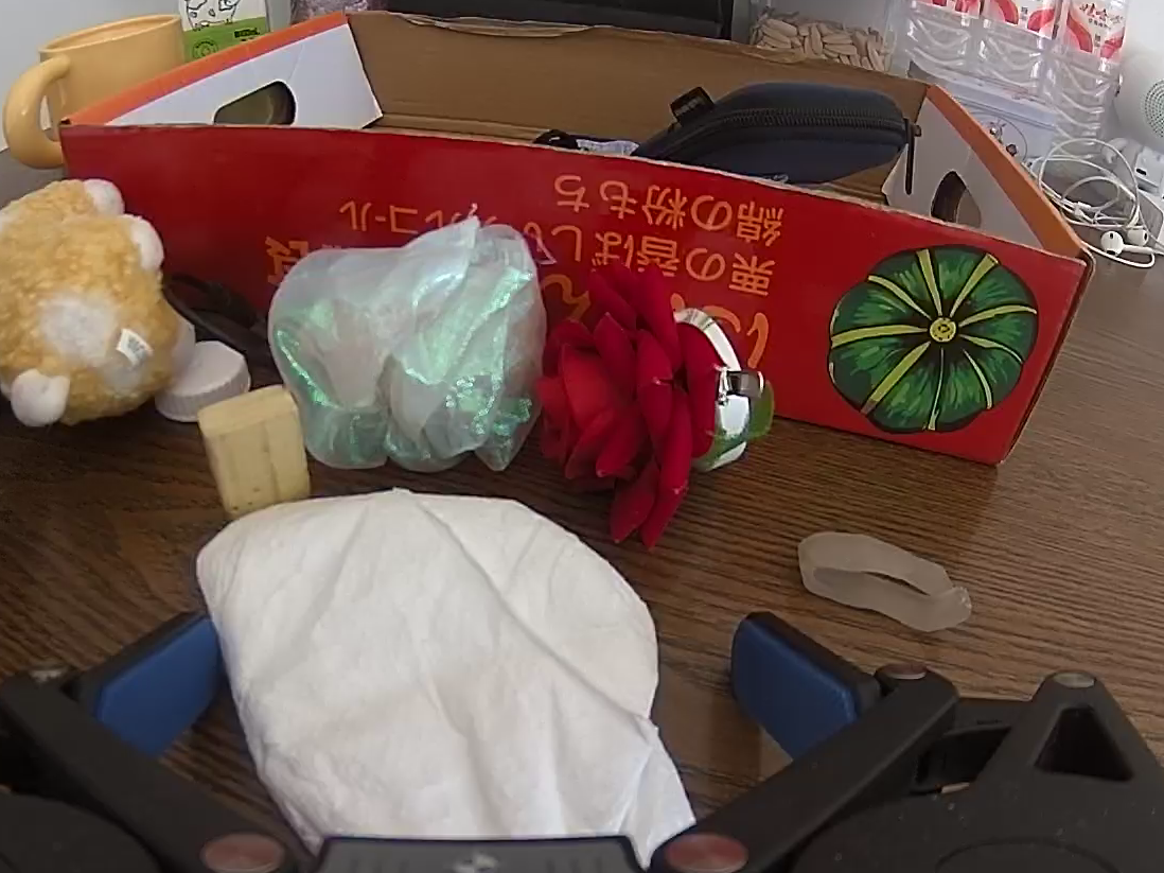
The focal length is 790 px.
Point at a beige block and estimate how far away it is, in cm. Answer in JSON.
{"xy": [256, 452], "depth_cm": 17.1}
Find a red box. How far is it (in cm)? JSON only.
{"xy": [584, 245], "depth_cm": 20.3}
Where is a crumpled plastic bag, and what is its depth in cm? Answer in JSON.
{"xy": [415, 351], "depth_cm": 16.2}
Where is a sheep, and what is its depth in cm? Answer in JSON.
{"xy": [75, 309], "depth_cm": 17.2}
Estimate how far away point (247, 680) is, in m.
0.138
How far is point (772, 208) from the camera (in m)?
0.178
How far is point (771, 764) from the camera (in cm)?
13.3
